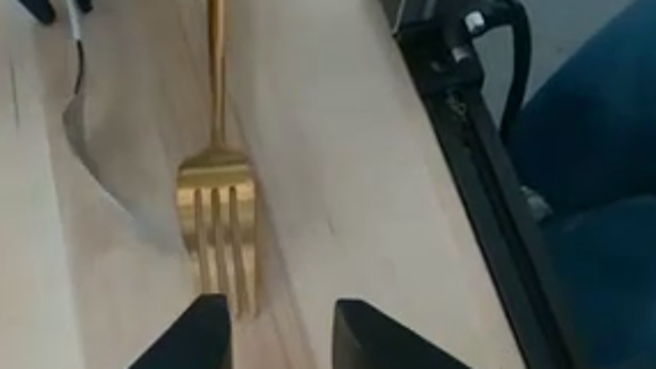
For this image, determine the depth of point (127, 108).
Answer: 0.282 m
From the camera's point of view, which is nearer: point (363, 317) or the black frame rail located at (462, 124)?
Answer: Point (363, 317)
I want to know how far point (372, 156) is from the camera.
Answer: 0.269 m
Order point (636, 212) and point (342, 83) by distance to the camera: which is closest?
Answer: Point (342, 83)
